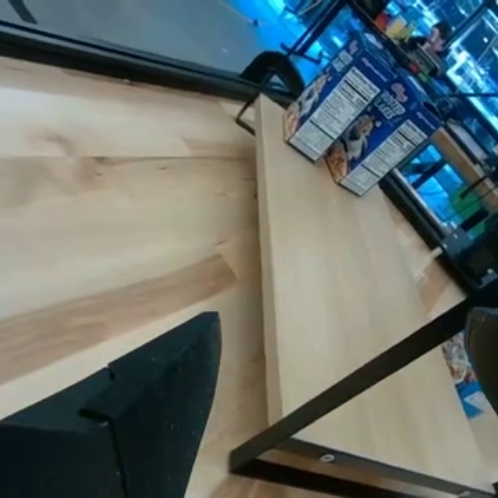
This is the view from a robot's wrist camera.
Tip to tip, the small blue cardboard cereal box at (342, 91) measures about 12.9 cm.
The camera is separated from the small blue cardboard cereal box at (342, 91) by 43.8 cm.
